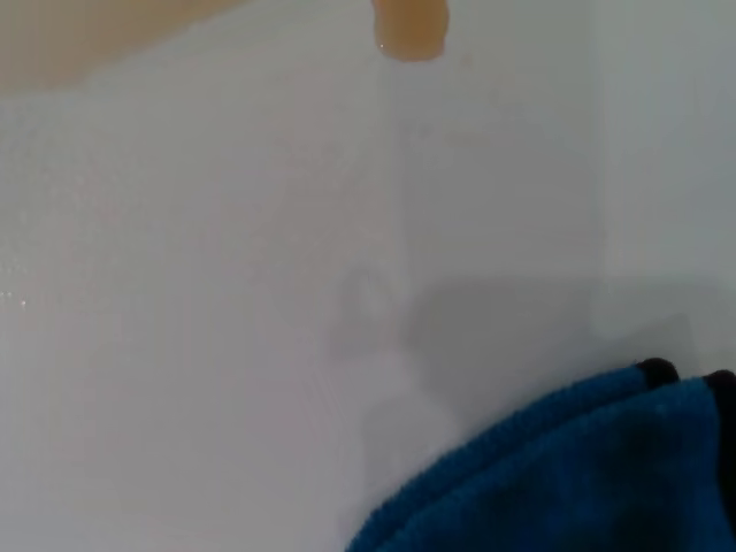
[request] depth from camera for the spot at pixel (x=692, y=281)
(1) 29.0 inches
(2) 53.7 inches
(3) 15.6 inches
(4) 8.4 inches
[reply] 4
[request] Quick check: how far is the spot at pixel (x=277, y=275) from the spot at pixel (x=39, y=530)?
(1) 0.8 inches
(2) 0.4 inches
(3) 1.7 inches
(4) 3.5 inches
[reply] 4
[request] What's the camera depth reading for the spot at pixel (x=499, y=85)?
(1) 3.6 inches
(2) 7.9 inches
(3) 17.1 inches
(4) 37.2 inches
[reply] 2
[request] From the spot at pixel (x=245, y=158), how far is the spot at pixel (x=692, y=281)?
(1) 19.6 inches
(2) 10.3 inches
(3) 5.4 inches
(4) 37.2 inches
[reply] 3
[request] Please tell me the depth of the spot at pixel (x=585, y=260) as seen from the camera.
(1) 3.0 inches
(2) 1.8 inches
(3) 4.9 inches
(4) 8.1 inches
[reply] 4
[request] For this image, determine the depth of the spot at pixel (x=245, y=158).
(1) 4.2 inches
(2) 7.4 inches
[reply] 2
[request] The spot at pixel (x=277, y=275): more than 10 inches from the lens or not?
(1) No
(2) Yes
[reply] 1
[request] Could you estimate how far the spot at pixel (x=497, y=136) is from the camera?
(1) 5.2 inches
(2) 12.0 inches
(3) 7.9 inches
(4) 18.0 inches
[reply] 3
